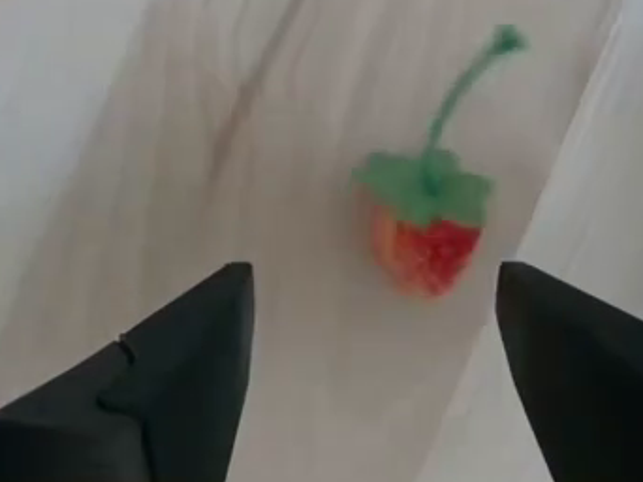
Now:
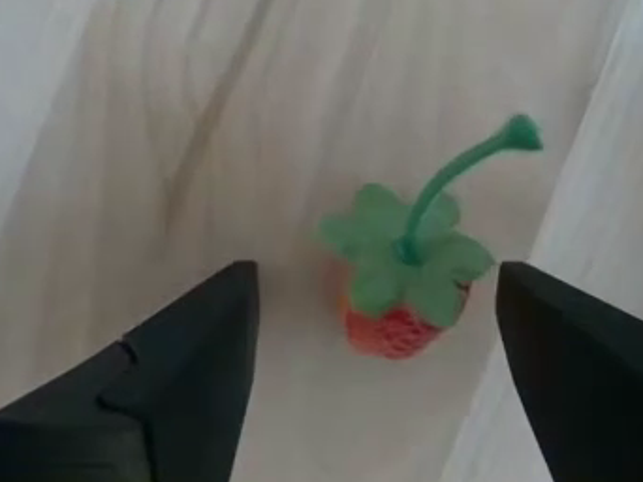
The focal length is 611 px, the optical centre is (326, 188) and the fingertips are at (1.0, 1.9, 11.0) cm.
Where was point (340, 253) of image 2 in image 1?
[370, 188]
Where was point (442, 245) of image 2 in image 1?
[454, 180]
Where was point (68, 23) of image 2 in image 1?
[133, 2]
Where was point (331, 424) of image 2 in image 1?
[351, 357]
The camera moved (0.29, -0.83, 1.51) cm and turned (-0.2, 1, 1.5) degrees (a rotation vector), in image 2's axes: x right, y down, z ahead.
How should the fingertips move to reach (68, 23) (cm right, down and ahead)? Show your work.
Same point in image 1: (133, 2)
Lens distortion: small
With the camera's turn undone = (133, 2) rotated by (0.2, -1, -1.5) degrees = (116, 4)
Disparity in x = 116 - 68 = 48 px
Pixels from centre = 116 - 326 = -210 px
Depth = (focal length · move right - pixels from centre · move ahead) / disparity = (611 · 0.29 - (-210) · 1.51) / 48 = (177.19 - (-317.1)) / 48 = 494.29 / 48 = 10.3 cm
Right of the camera = (x - centre x) · depth / focal length = (68 - 326) · 10.3 / 611 = -4.3 cm
Down from the camera = (y - centre y) · depth / focal length = (23 - 188) · 10.3 / 611 = -2.8 cm
From the fingertips = (right, down, depth) - fingertips = (-4.3, -2.8, 10.3) - (1.0, 1.9, 11.0) = (-5.3, -4.7, -0.7) cm
If I closed now, would that point be between the fingertips? no
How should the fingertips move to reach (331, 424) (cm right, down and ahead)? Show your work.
Same point in image 1: (351, 357)
Lens distortion: small
With the camera's turn undone = (351, 357) rotated by (0.2, -1, -1.5) degrees = (345, 354)
Disparity in y = 354 - 424 = -70 px
Pixels from centre = 354 - 188 = 166 px
Depth = (focal length · move down - pixels from centre · move ahead) / disparity = (611 · (-0.83) - 166 · 1.51) / (-70) = (-507.13 - 250.66) / (-70) = -757.79 / (-70) = 10.8 cm
Right of the camera = (x - centre x) · depth / focal length = (331 - 326) · 10.8 / 611 = 0.1 cm
Down from the camera = (y - centre y) · depth / focal length = (424 - 188) · 10.8 / 611 = 4.2 cm
From the fingertips = (right, down, depth) - fingertips = (0.1, 4.2, 10.8) - (1.0, 1.9, 11.0) = (-0.9, 2.3, -0.2) cm
If I closed now, would that point be between the fingertips? no
